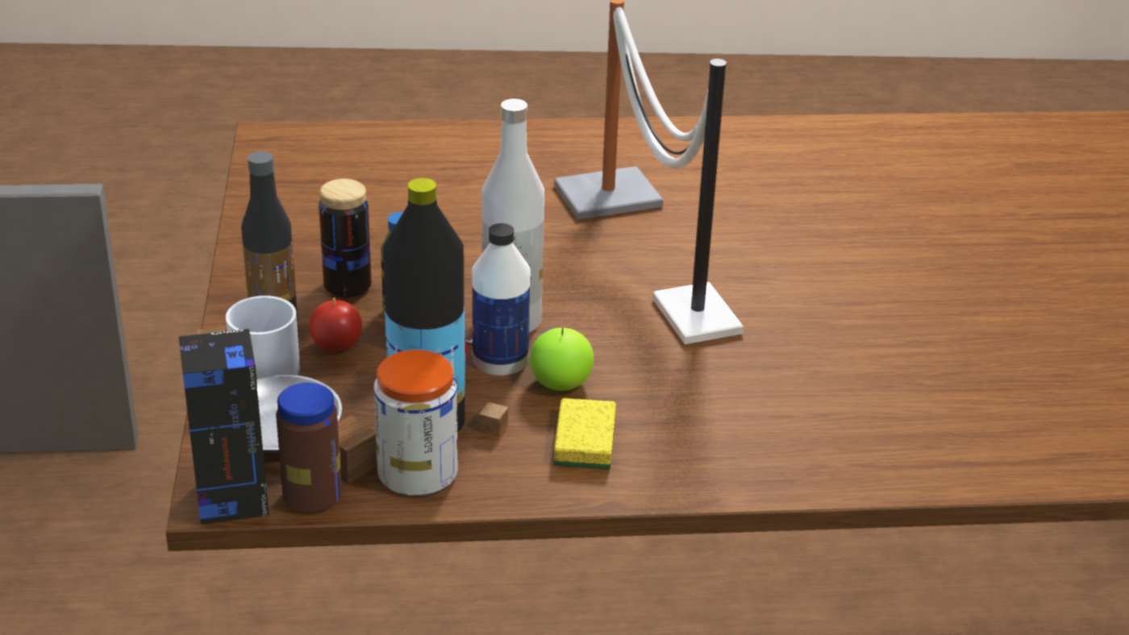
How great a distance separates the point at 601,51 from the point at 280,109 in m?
0.971

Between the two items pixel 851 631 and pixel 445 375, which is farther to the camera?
pixel 851 631

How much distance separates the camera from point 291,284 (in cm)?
210.1

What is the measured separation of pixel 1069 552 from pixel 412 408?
1.793 m

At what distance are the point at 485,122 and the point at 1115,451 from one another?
3.594 feet

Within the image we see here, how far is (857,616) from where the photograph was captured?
3005mm

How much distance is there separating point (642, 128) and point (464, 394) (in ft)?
1.608

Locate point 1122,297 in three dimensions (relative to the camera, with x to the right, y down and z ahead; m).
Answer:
(0.735, -0.026, 2.239)

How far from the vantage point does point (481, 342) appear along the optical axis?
203.9 cm

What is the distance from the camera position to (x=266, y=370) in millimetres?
2003

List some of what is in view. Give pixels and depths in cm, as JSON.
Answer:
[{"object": "box", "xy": [224, 425], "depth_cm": 174.9}, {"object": "bottle", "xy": [426, 284], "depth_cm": 182.5}]

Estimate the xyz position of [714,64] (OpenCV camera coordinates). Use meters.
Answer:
(0.173, -0.293, 1.970)

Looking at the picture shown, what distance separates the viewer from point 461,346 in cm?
190.4

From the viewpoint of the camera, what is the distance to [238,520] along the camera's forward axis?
1.819 m

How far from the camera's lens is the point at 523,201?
202.6cm

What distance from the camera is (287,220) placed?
2.061 meters

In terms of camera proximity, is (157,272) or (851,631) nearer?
(851,631)

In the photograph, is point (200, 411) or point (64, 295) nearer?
point (200, 411)
